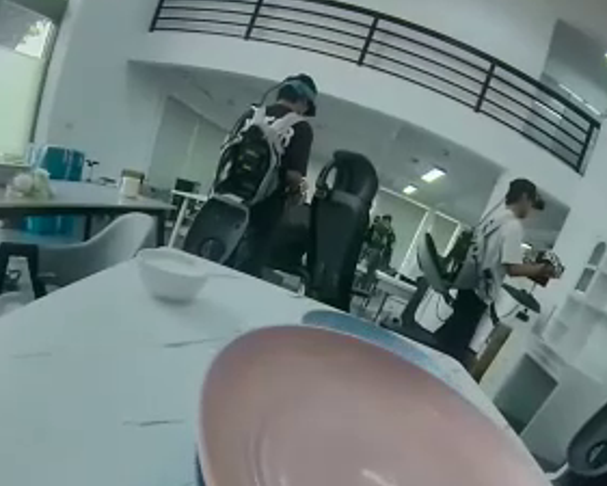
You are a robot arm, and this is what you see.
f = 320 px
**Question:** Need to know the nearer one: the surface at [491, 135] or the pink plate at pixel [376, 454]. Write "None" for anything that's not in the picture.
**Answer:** The pink plate at pixel [376, 454].

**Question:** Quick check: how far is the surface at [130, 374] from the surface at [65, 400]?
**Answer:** About 6.3 cm apart.

